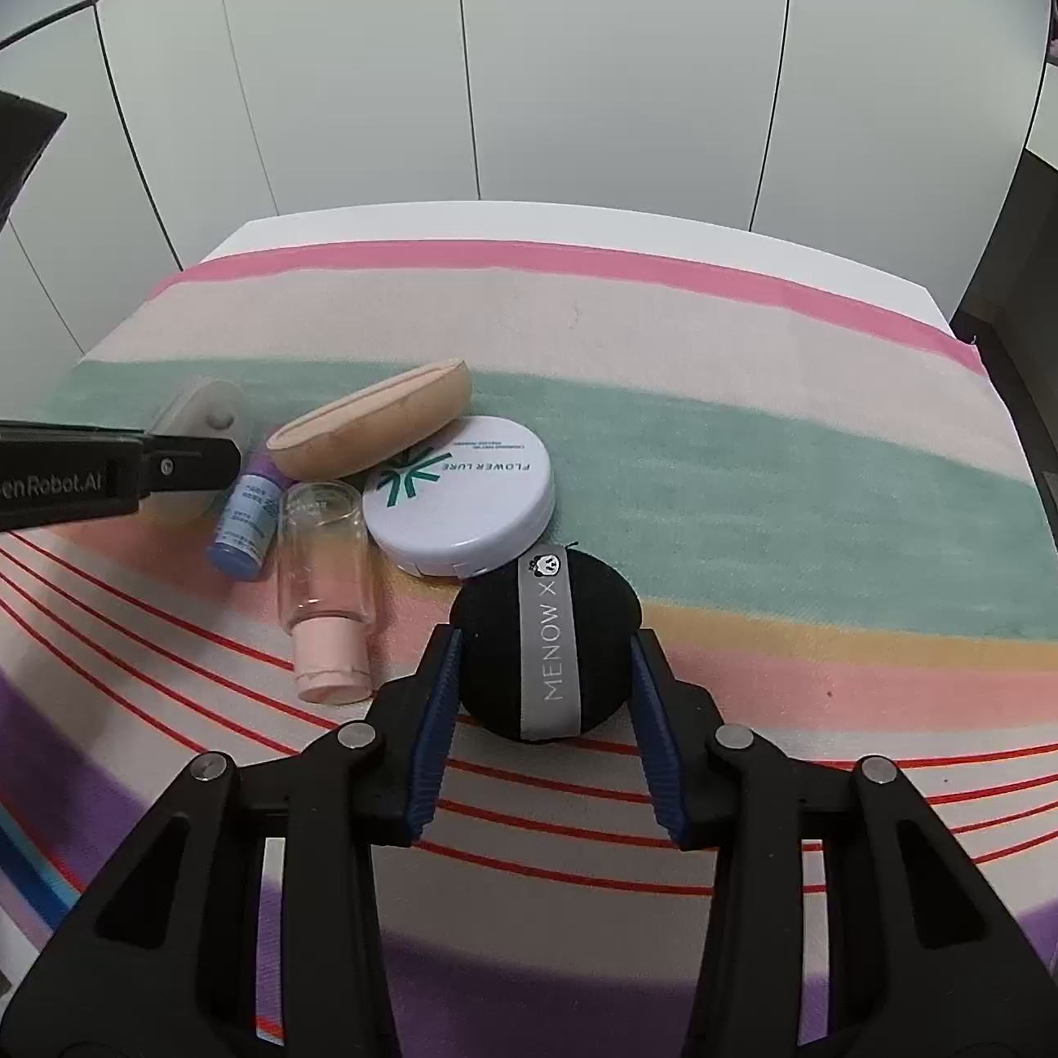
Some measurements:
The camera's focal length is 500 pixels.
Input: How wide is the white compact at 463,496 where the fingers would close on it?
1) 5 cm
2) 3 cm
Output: 1
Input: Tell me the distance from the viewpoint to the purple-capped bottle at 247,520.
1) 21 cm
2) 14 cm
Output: 2
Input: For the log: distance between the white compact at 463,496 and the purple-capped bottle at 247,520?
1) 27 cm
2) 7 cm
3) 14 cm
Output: 2
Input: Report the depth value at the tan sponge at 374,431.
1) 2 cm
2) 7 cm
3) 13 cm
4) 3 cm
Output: 3
